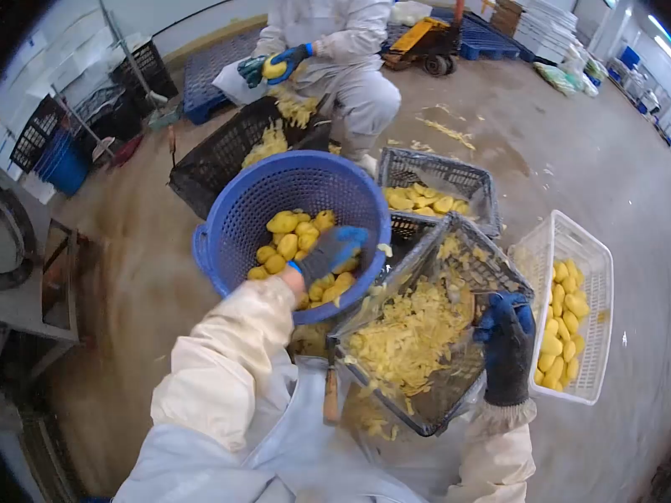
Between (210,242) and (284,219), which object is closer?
(210,242)

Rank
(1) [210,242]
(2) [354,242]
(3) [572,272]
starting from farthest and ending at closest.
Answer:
(3) [572,272] → (1) [210,242] → (2) [354,242]

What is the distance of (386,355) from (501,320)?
1.680ft

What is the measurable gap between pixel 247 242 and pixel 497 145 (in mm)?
1520

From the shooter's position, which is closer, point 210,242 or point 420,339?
point 210,242

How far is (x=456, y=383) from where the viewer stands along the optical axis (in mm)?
575

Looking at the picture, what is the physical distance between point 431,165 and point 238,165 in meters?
0.820

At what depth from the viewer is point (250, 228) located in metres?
0.819

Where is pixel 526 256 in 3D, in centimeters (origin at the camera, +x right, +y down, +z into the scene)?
(73.1, 0.8, 79.0)

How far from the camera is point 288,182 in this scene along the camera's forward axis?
2.528 feet

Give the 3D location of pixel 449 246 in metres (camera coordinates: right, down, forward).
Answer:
(0.348, -0.019, 0.735)

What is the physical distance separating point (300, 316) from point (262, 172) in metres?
0.428

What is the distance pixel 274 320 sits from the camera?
12.92 inches

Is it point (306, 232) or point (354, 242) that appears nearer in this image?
point (354, 242)

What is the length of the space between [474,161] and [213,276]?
132.3 centimetres

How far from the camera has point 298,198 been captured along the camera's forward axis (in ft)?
2.800

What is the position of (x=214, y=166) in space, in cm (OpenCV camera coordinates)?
(-51.6, -36.9, 97.5)

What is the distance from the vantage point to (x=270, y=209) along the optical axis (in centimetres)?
85.6

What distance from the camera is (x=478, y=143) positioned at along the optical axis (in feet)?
4.094

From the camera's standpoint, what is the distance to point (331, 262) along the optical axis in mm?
437

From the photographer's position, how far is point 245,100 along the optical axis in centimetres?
87.8

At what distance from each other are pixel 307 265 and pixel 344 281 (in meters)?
0.502

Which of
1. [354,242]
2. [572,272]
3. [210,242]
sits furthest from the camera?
[572,272]
